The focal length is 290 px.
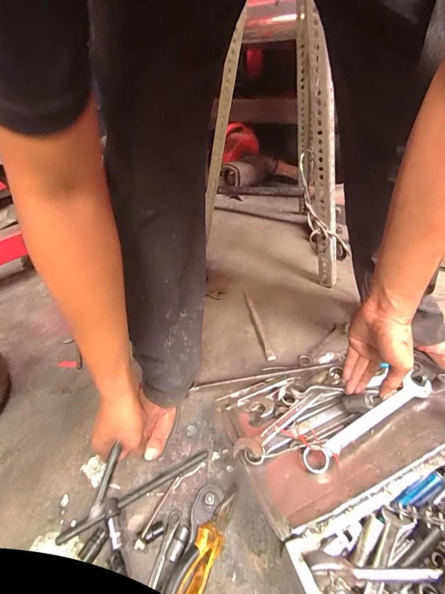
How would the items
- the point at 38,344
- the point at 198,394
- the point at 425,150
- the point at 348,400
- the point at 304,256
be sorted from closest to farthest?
the point at 425,150, the point at 348,400, the point at 198,394, the point at 38,344, the point at 304,256

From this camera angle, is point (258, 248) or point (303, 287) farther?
point (258, 248)

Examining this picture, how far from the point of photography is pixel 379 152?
0.52 m

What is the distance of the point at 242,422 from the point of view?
524 millimetres

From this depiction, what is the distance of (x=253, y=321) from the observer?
0.75 m

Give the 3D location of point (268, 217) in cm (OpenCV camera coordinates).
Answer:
(19.0, -32.5, 120.6)

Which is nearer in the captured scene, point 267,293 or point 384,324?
point 384,324

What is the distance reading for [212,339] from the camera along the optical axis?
72.7 centimetres

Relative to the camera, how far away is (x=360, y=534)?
1.331 ft

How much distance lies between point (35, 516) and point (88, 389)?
0.23m

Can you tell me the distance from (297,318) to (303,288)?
127mm

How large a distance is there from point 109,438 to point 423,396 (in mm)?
497

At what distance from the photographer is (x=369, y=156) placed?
528 mm

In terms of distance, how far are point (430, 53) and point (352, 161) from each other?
0.778 ft

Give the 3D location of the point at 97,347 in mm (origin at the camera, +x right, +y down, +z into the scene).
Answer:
(-139, 56, 326)

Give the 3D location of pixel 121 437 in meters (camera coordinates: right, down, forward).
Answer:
(-0.132, 0.183, 0.382)

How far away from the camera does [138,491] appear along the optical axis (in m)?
0.48

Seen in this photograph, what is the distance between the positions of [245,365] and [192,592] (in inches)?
14.65

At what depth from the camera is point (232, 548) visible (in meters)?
0.43

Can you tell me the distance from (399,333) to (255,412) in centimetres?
27.8

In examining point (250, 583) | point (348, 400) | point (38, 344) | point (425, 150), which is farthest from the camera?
point (38, 344)

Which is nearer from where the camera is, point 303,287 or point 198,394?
point 198,394

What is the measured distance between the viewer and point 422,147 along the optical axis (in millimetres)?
285
